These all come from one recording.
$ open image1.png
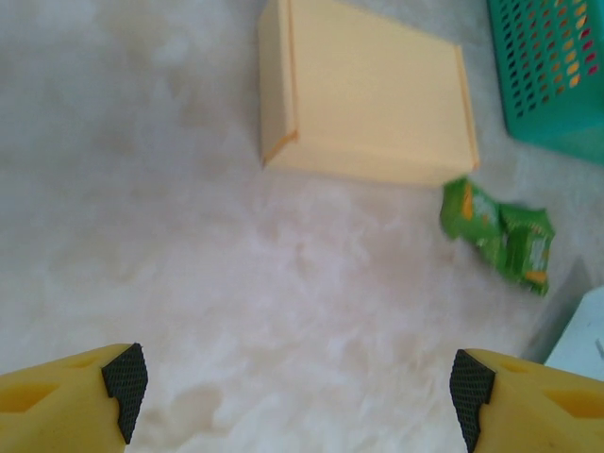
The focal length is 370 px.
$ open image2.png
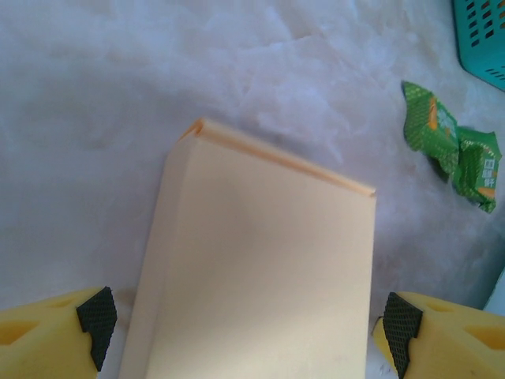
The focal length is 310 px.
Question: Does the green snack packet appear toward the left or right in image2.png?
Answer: right

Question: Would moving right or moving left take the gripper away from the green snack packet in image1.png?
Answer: left

